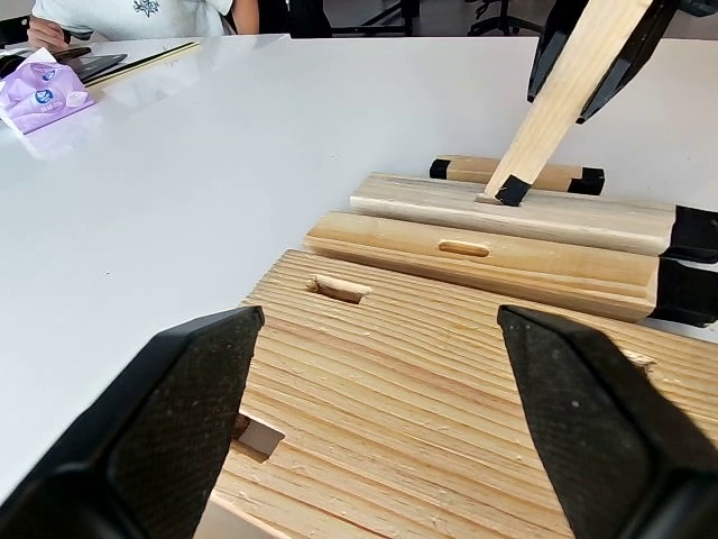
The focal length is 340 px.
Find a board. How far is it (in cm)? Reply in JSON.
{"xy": [387, 390], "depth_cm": 15.3}
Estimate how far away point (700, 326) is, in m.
0.174
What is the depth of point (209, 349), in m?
0.070
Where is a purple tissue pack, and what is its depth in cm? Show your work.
Pixel: (43, 92)
Opposite edges: (23, 62), (52, 121)
Span in pixels = √((52 − 23)² + (121 − 62)²) = 66 px
True span ≈ 9.4 cm
Depth = focal length × true span / span in pixels = 340 × 9.4 / 66 = 48.4 cm
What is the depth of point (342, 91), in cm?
46.0
